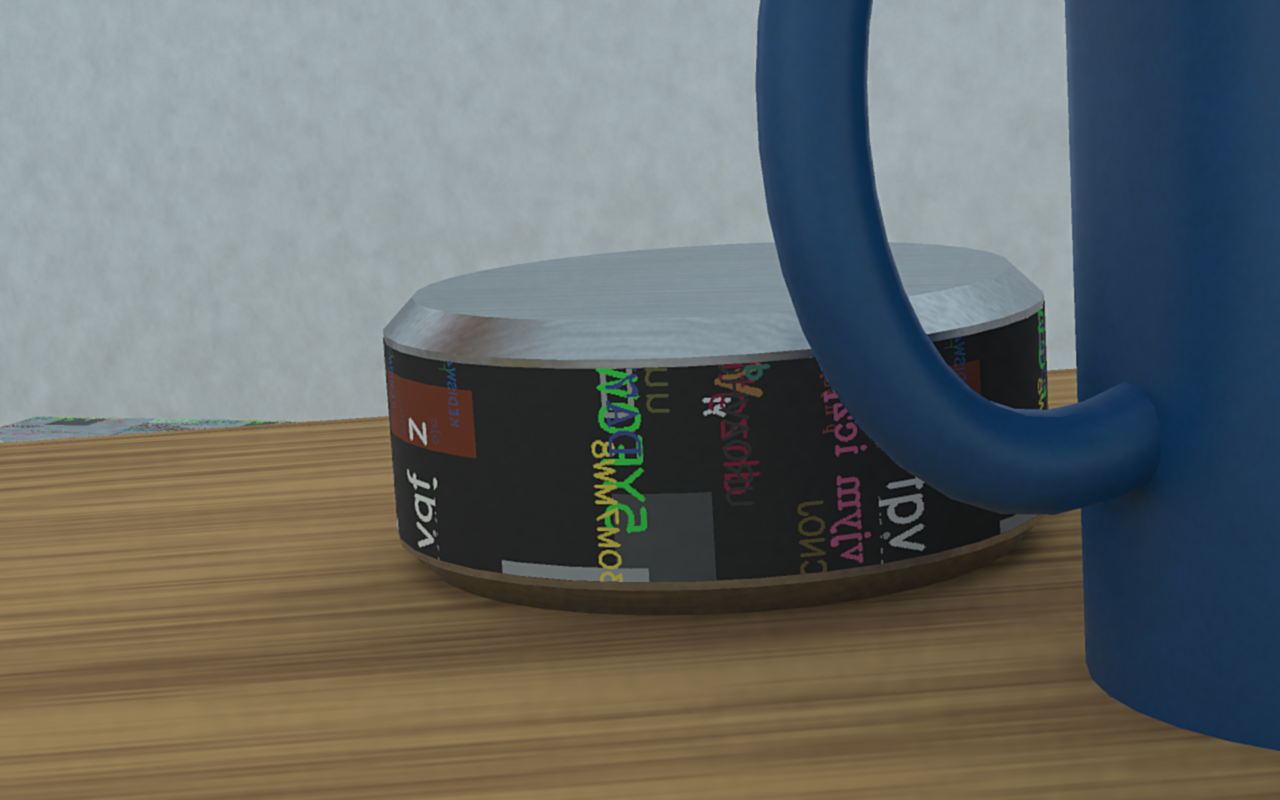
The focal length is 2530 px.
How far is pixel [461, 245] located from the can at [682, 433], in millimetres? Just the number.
4122
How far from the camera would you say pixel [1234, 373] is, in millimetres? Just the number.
230
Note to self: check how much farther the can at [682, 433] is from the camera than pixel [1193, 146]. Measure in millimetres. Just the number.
58
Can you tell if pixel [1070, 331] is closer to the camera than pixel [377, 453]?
no
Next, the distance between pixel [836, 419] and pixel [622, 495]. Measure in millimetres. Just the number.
26
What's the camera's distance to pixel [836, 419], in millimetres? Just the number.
289
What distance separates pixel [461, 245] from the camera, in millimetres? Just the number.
4389
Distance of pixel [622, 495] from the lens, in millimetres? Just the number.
291
